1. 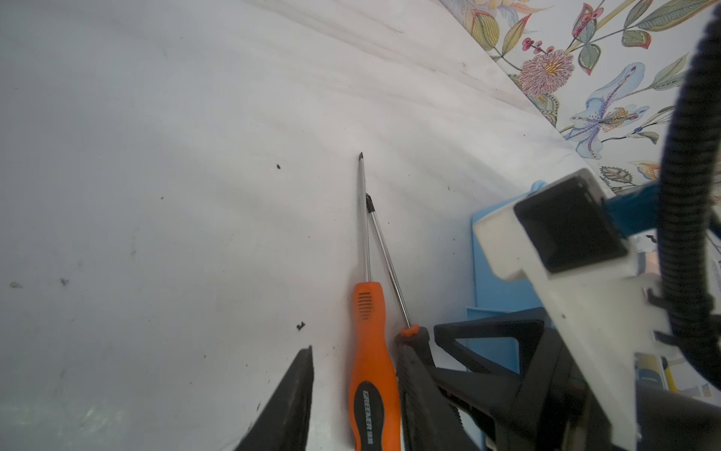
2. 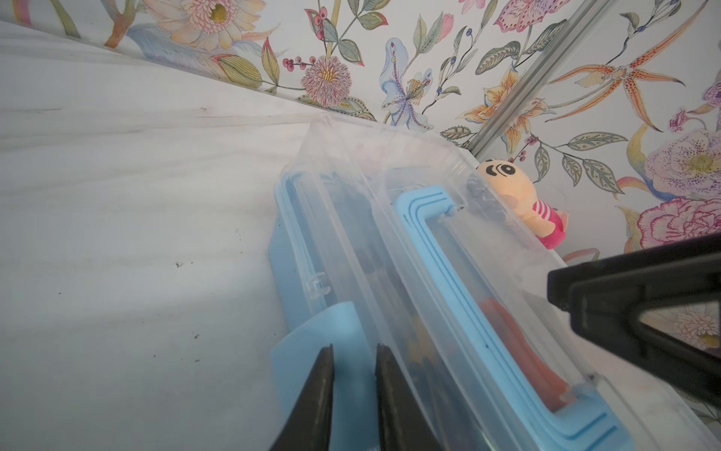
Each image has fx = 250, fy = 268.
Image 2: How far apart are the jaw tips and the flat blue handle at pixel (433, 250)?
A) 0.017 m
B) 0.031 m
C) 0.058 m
C

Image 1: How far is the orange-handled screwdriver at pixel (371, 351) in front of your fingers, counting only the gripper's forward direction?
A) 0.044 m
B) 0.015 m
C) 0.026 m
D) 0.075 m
A

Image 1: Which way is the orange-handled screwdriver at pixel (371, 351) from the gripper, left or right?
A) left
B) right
B

